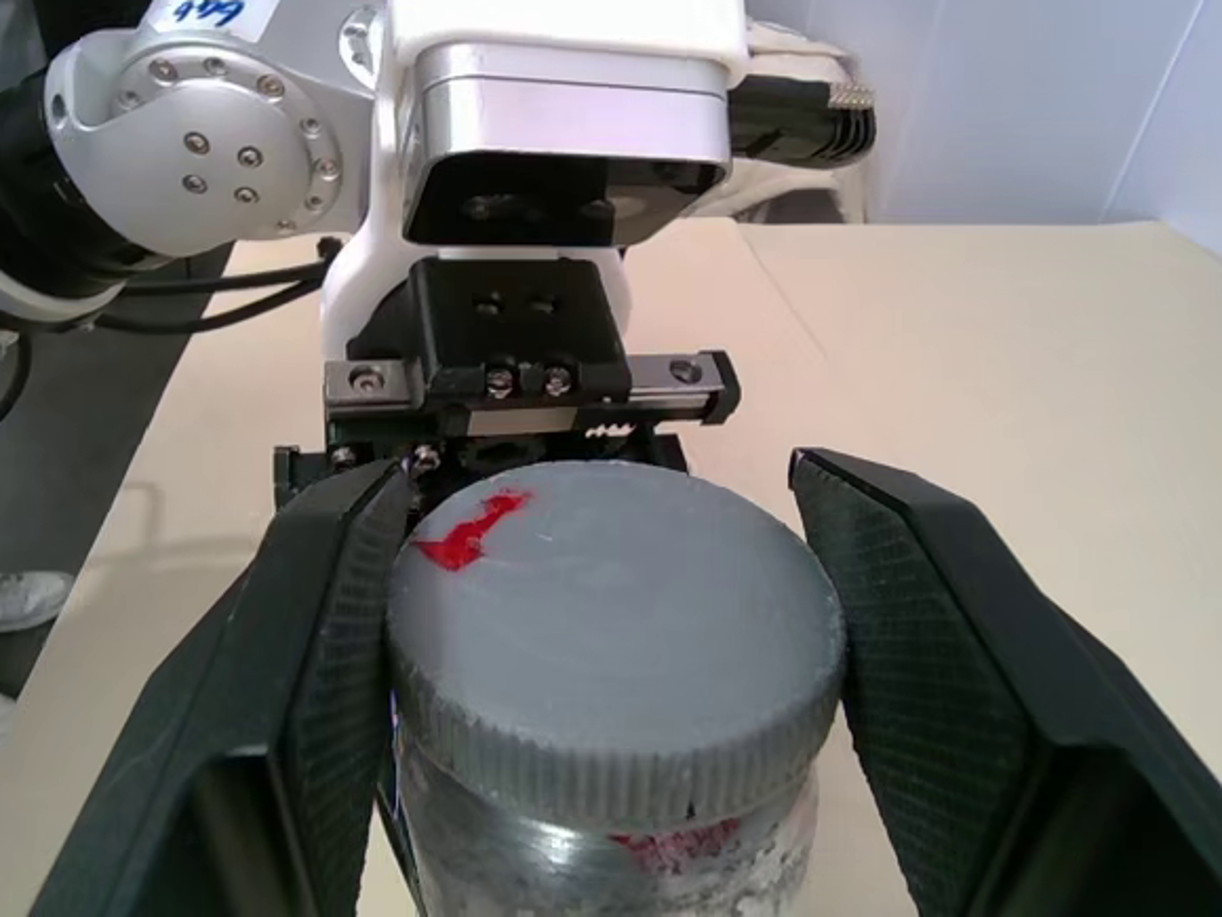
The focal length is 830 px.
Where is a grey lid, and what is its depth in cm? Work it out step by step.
Pixel: (605, 633)
Edge pixels: (392, 646), (841, 646)
Size in the image = 841 - 392 = 449 px
Physical size ≈ 4.3 cm
Distance = focal length × physical size / size in the image = 830 × 4.3 / 449 = 7.9 cm
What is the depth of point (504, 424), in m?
0.151
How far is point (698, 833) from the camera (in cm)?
7.3
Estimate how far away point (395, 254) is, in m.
0.154
